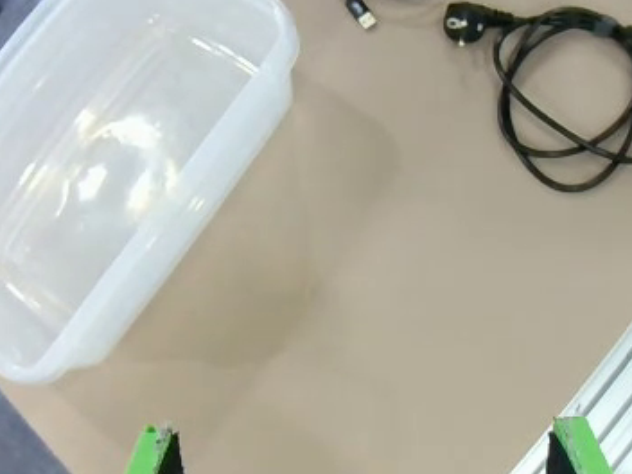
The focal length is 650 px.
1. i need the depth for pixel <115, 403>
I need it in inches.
20.2 inches
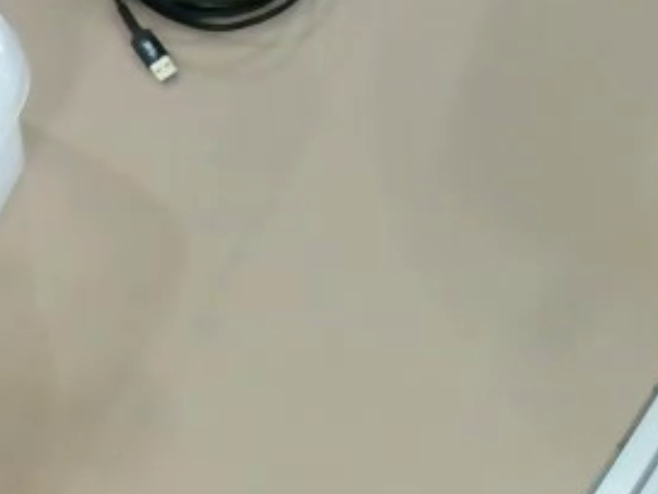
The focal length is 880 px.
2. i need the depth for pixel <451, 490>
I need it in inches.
17.6 inches
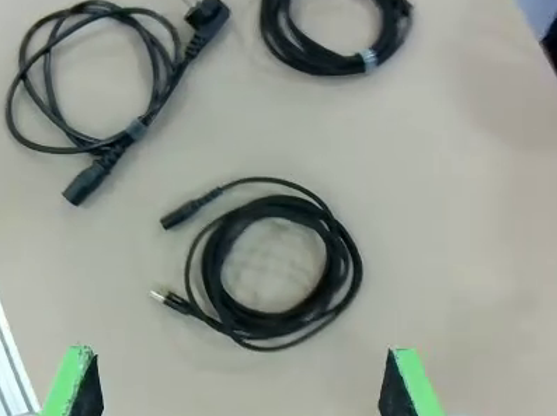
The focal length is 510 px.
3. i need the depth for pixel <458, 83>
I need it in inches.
18.4 inches
